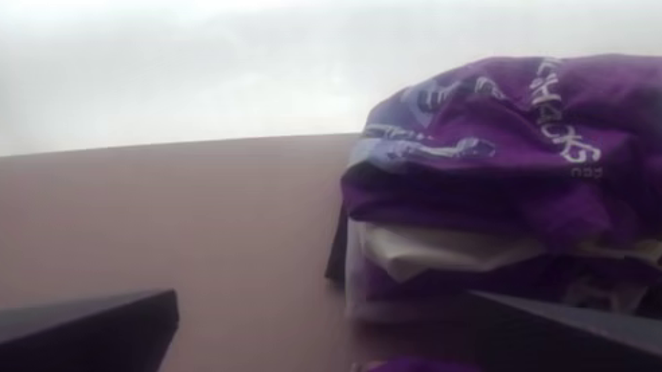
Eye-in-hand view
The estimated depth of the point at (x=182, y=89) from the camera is 66.9 centimeters.
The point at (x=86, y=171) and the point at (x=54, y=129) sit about 26.6 centimeters from each other.
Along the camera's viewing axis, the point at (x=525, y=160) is 29.9 centimeters out.
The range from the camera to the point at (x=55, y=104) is 69.7 centimeters.
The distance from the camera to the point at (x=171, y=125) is 72.5 centimeters.
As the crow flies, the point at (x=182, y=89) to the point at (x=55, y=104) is 25.5 centimeters.
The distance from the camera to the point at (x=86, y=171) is 56.5 centimeters.
